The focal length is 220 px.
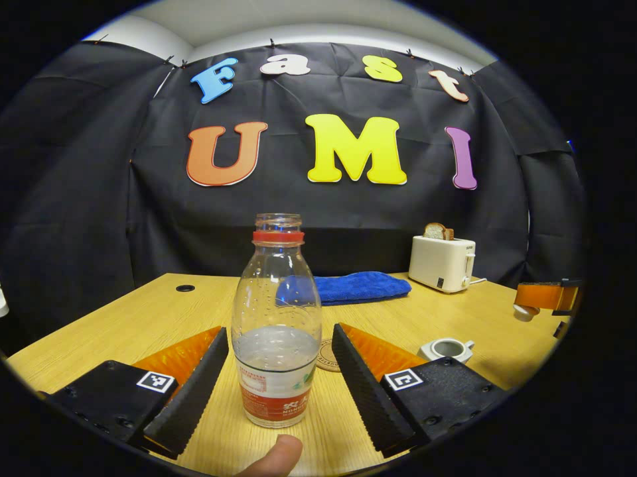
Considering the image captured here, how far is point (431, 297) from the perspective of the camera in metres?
0.47

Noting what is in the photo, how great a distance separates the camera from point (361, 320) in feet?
1.18

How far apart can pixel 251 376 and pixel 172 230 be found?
68.1cm

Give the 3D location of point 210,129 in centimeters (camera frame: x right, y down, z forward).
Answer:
(-37.2, -46.3, 60.6)

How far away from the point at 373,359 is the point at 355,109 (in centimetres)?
81.8

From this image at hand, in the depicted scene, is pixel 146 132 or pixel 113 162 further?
pixel 146 132

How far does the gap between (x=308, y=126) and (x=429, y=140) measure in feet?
1.54

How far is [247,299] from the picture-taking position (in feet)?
0.35

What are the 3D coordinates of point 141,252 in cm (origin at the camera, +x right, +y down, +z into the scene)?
(-62.7, 5.3, 56.5)

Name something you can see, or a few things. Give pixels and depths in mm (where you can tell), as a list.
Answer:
- table (138,324): 237 mm
- lid (523,313)
- bottle (276,324): 104 mm

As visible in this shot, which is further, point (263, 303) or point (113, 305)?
point (113, 305)

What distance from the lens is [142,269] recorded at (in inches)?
22.32

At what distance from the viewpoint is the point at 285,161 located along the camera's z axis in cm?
62.8

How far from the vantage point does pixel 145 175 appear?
54.7 centimetres

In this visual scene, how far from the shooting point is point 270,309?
105mm

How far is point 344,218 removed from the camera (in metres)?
0.64

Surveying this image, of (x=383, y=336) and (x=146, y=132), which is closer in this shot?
(x=383, y=336)

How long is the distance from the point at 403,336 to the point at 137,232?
2.794 feet
